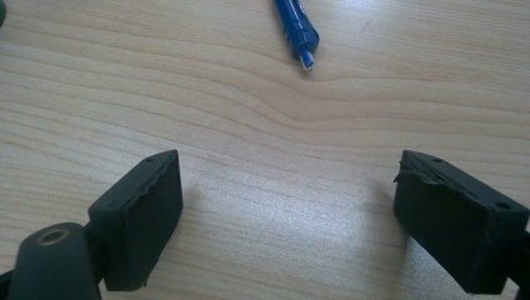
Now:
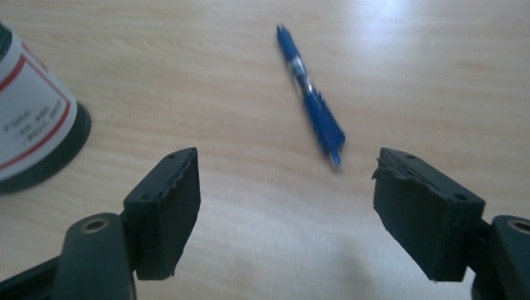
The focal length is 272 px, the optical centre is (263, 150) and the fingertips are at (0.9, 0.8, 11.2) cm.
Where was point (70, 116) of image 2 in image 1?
out of view
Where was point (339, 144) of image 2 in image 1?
[311, 46]
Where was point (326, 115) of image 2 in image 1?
[301, 18]
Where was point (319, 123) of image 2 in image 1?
[290, 20]
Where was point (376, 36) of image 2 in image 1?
out of view
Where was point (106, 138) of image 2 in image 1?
[26, 30]
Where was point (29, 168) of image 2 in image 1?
out of view
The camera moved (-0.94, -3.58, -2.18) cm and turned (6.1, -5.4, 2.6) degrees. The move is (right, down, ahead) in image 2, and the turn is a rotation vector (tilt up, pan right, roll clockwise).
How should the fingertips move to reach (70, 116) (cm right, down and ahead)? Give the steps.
Match in image 1: out of view, so can't triangulate
Depth by eye ≈ 17.9 cm
Right of the camera = (x - centre x) × depth / focal length = (70 - 263) × 17.9 / 272 = -12.7 cm
Down from the camera = (y - centre y) × depth / focal length = (116 - 150) × 17.9 / 272 = -2.2 cm
From the fingertips = (right, down, depth) - fingertips = (-12.7, -2.2, 17.9) - (0.9, 0.8, 11.2) = (-13.6, -3.0, 6.7) cm
Would the fingertips close on that exact spot? no
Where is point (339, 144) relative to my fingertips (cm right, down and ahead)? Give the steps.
Match in image 1: (311, 46)
Lens distortion: small
With the camera's turn undone = (311, 46) rotated by (-6.1, 5.4, -2.6) degrees = (332, 74)
Disparity in y = 74 - 144 = -70 px
Pixels from centre = 74 - 150 = -76 px
Depth = (focal length × move down - pixels from centre × move ahead) / disparity = (272 × (-3.58) - (-76) × (-2.18)) / (-70) = (-973.76 - 165.68) / (-70) = -1139.44 / (-70) = 16.3 cm
Right of the camera = (x - centre x) × depth / focal length = (339 - 263) × 16.3 / 272 = 4.6 cm
Down from the camera = (y - centre y) × depth / focal length = (144 - 150) × 16.3 / 272 = -0.4 cm
From the fingertips = (right, down, depth) - fingertips = (4.6, -0.4, 16.3) - (0.9, 0.8, 11.2) = (3.7, -1.2, 5.1) cm
Would the fingertips close on that exact spot? no
